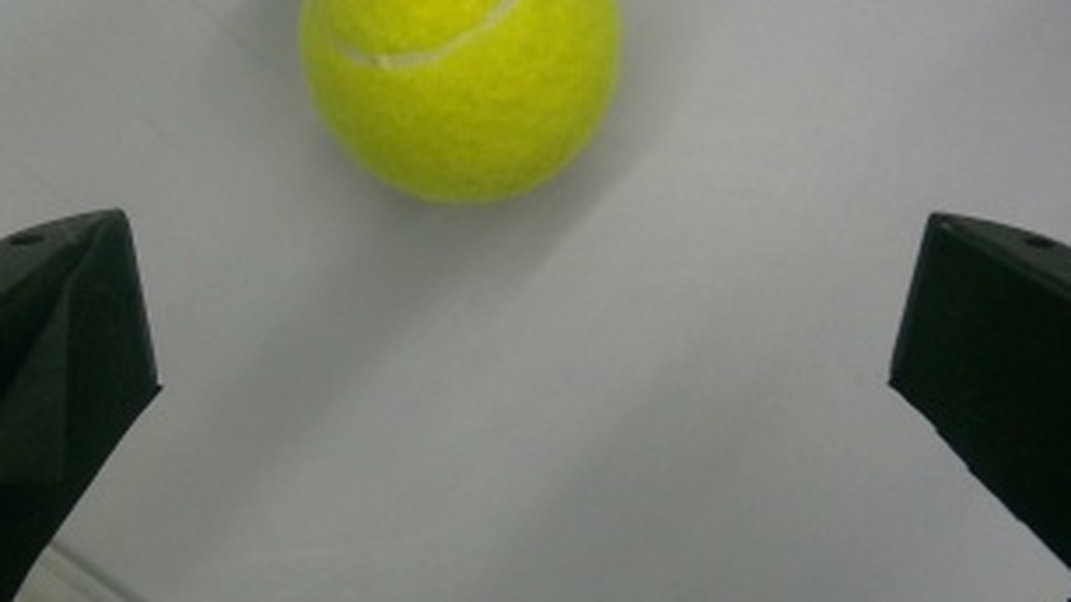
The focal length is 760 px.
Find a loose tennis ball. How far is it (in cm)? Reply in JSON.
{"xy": [460, 29], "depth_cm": 13.2}
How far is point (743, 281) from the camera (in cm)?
20.8
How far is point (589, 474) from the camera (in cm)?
21.2
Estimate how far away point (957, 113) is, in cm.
20.7
